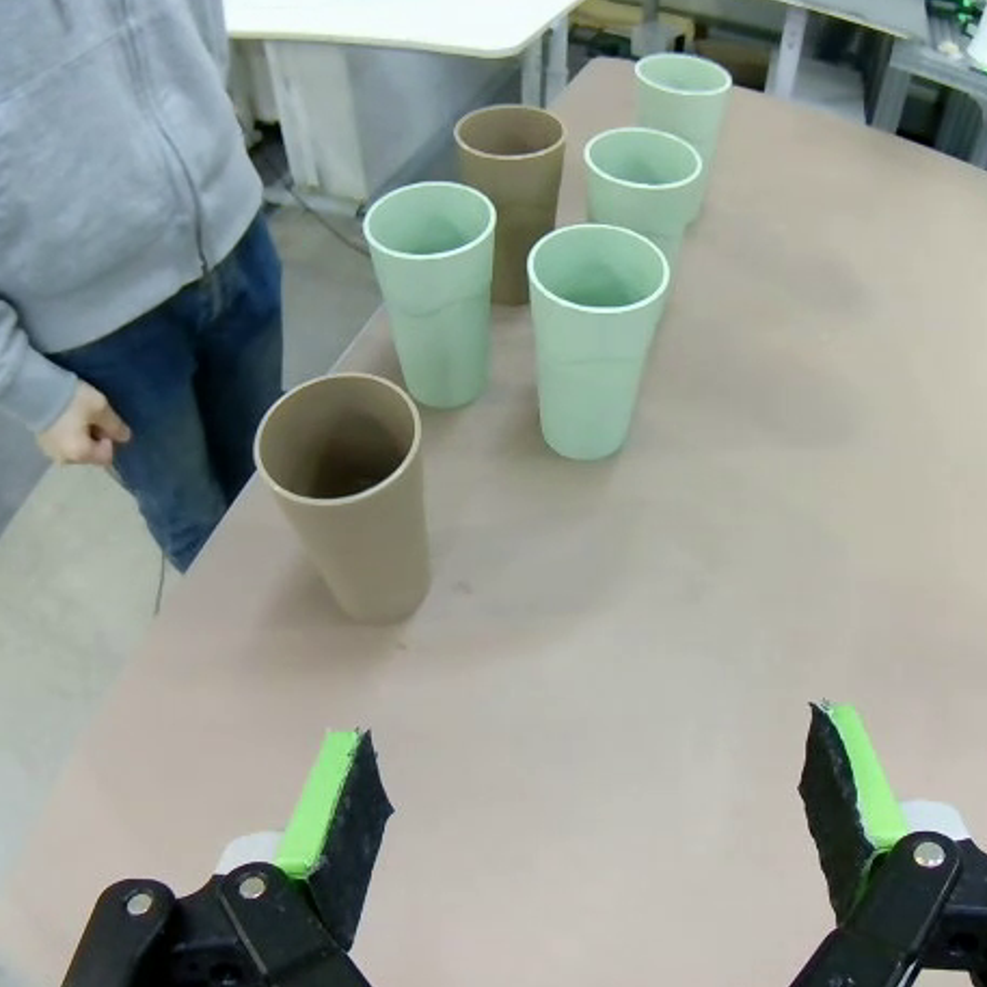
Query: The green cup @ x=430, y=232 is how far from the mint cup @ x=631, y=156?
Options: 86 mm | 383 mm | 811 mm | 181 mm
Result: 181 mm
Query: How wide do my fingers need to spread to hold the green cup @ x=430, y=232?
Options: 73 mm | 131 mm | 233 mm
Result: 73 mm
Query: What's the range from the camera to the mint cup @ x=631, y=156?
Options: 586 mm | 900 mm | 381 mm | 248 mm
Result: 586 mm
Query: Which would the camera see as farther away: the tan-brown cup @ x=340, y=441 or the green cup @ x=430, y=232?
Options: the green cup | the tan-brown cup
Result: the green cup
